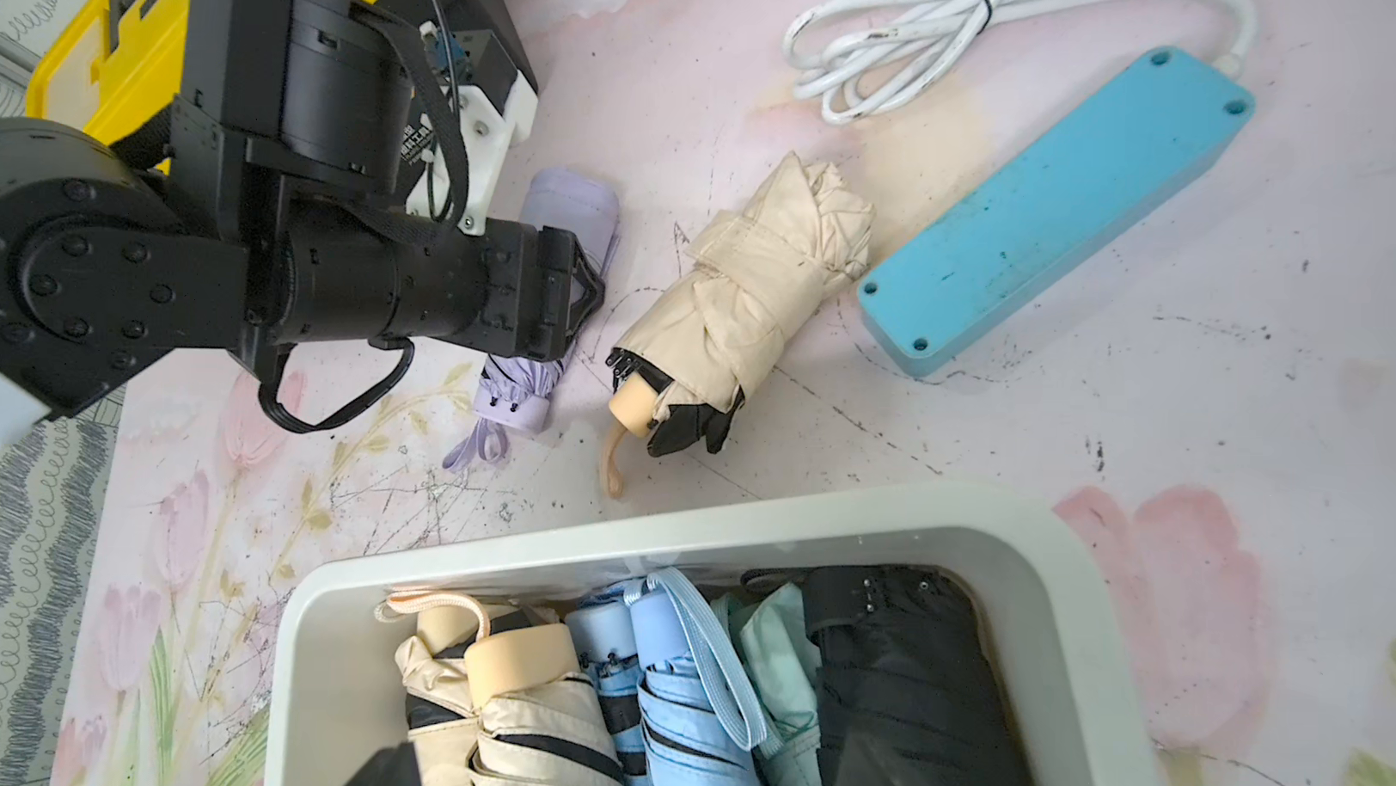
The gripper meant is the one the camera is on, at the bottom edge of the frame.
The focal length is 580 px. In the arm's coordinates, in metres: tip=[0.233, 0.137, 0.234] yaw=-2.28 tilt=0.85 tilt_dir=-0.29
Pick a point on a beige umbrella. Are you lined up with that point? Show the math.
Beige umbrella: pixel (781, 254)
Spot straight below the gripper: (789, 696)
Error right in the picture ≈ 0.008 m
Error up in the picture ≈ 0.189 m
Picture right, in the arm's axes = (cos(yaw), sin(yaw)) = (cos(-2.28), sin(-2.28)) = (-0.651, -0.759)
Picture up, in the arm's axes = (-sin(yaw), cos(yaw)) = (0.759, -0.651)
Move = error right * picture right + error up * picture up = 0.008 * (-0.651, -0.759) + 0.189 * (0.759, -0.651) = (0.138, -0.129) m
New position = tip + move = (0.233, 0.137) + (0.138, -0.129) = (0.371, 0.008) m
Length of the move = sqrt(0.138^2 + (-0.129)^2) = 0.189 m
Lined up (within 0.02 m)? 0.189 >= 0.02, so no
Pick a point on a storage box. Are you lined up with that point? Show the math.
Storage box: pixel (976, 531)
Spot straight below the gripper: (789, 696)
Error right in the picture ≈ 0.064 m
Error up in the picture ≈ 0.045 m
Picture right, in the arm's axes = (cos(yaw), sin(yaw)) = (cos(-2.28), sin(-2.28)) = (-0.651, -0.759)
Picture up, in the arm's axes = (-sin(yaw), cos(yaw)) = (0.759, -0.651)
Move = error right * picture right + error up * picture up = 0.064 * (-0.651, -0.759) + 0.045 * (0.759, -0.651) = (-0.008, -0.078) m
New position = tip + move = (0.233, 0.137) + (-0.008, -0.078) = (0.225, 0.059) m
Length of the move = sqrt((-0.008)^2 + (-0.078)^2) = 0.078 m
Lined up (within 0.02 m)? 0.078 >= 0.02, so no
